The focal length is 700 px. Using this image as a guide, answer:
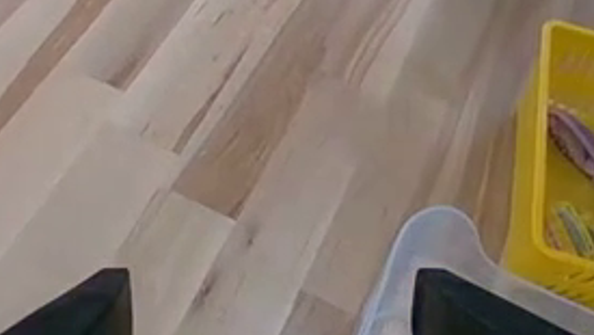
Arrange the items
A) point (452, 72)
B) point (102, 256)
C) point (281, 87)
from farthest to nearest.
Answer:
1. point (452, 72)
2. point (281, 87)
3. point (102, 256)

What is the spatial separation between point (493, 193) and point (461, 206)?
2.3 cm

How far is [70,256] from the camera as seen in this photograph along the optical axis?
0.328 metres

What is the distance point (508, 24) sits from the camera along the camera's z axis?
48.2 centimetres

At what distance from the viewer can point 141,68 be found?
0.400 meters

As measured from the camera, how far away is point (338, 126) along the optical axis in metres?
0.405

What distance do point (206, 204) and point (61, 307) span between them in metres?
0.274

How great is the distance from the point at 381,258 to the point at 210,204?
0.300 ft

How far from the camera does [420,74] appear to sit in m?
0.441

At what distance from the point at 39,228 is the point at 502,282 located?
0.767 ft

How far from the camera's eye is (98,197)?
348 millimetres

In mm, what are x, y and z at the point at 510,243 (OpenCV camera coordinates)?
(106, 38, 365)

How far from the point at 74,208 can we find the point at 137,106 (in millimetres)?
72

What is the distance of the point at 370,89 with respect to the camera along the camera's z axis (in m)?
0.426

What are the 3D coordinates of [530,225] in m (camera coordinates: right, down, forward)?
(0.104, 0.027, 0.328)

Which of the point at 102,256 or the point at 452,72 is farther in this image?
the point at 452,72

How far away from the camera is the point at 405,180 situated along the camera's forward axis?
0.394 metres

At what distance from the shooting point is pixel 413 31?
0.461 m

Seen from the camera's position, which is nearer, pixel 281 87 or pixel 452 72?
pixel 281 87

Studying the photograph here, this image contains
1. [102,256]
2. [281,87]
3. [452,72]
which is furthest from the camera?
[452,72]

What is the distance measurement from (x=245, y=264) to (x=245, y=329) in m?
0.034

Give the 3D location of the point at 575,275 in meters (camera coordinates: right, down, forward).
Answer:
(0.121, 0.048, 0.321)
